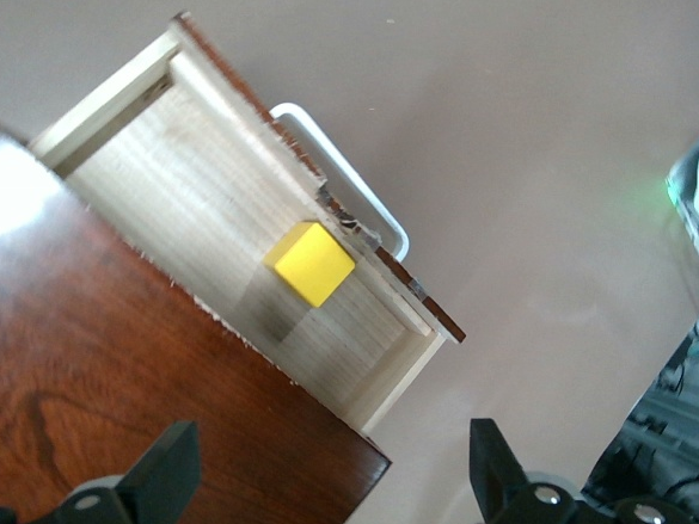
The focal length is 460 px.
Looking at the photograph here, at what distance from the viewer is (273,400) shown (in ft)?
1.055

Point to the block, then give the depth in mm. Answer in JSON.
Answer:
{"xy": [313, 265], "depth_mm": 368}

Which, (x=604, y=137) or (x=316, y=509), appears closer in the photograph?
(x=316, y=509)

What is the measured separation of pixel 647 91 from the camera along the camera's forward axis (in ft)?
2.328

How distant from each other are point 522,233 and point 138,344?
1.744 feet

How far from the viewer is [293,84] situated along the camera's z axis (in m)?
0.508

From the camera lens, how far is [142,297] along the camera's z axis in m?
0.282

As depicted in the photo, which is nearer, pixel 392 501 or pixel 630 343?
pixel 392 501

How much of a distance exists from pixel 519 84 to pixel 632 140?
23.7 cm

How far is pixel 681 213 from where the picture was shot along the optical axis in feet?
2.537

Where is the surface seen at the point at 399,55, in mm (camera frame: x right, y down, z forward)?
(60, -245, 550)

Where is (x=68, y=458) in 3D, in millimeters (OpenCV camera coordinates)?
(-168, 118, 276)

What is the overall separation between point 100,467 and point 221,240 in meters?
0.183

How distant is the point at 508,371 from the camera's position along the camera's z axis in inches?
26.37

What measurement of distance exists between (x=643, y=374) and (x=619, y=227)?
0.888ft

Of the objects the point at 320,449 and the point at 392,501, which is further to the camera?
the point at 392,501

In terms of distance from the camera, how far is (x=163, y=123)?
14.07 inches

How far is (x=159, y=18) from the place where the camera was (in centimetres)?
45.4
